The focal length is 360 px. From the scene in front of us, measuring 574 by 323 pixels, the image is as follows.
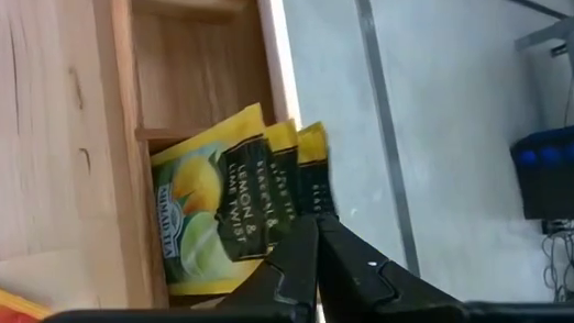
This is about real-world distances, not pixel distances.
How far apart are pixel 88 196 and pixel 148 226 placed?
52 mm

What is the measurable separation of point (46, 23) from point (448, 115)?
1907 millimetres

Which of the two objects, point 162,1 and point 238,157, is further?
point 162,1

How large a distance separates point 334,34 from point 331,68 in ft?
0.522

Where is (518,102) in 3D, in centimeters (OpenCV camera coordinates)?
(147.3, -37.3, 226.4)

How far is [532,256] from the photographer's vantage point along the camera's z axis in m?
2.054

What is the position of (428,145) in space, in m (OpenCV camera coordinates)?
(0.671, -0.075, 1.697)

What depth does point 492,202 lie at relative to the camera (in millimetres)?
1915

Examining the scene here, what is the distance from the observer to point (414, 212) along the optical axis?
156.3 cm

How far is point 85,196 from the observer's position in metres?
0.170

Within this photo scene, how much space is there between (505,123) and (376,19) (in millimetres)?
1105

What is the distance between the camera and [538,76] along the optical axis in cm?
248.6

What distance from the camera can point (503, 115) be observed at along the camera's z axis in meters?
2.135

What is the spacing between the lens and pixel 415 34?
1791 mm

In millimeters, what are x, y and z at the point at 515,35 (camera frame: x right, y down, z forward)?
(1535, -846, 2404)

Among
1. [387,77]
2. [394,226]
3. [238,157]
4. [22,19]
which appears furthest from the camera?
[387,77]

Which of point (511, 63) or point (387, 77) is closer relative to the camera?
point (387, 77)

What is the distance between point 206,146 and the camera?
0.139m

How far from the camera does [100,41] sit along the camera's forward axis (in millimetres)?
186

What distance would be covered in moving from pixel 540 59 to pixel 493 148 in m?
1.072

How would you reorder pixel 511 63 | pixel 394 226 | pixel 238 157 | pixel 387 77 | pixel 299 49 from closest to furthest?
pixel 238 157 → pixel 299 49 → pixel 394 226 → pixel 387 77 → pixel 511 63

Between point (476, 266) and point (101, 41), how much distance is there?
1965mm

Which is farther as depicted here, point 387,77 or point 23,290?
point 387,77
